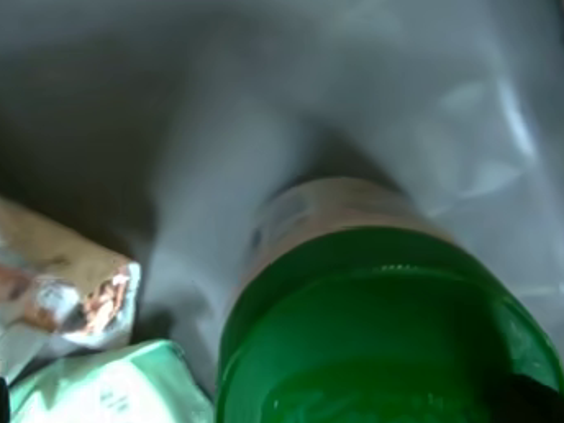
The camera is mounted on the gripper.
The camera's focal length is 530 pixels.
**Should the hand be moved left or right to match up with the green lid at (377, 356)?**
Right for the green lid at (377, 356).

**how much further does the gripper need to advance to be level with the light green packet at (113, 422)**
It's 5.4 cm.

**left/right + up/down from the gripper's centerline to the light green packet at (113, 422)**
You'd go 4.2 cm to the left and 6.6 cm down.

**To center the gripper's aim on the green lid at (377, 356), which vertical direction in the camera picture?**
Nudge it up.

